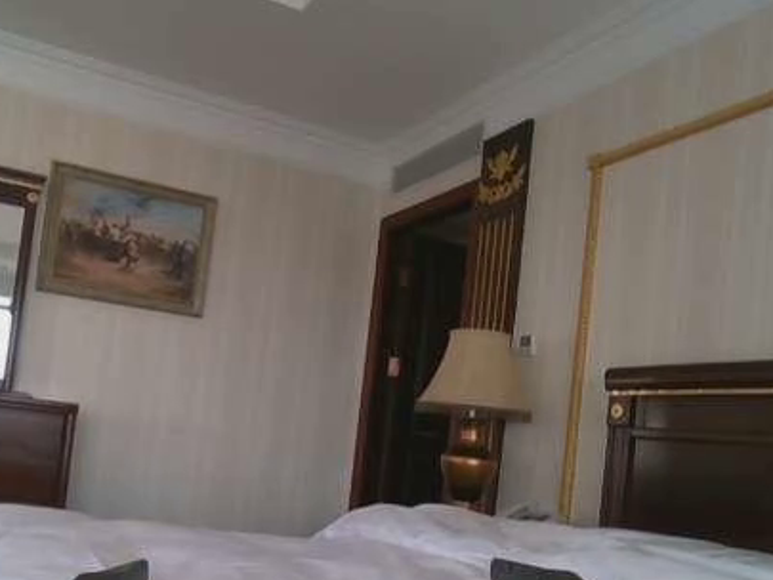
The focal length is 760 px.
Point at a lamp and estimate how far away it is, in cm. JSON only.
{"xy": [476, 395], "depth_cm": 271.1}
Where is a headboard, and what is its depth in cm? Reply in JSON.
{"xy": [747, 453], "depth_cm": 207.1}
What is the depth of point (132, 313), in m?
3.616
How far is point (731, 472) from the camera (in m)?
2.105
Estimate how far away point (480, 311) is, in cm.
322.7
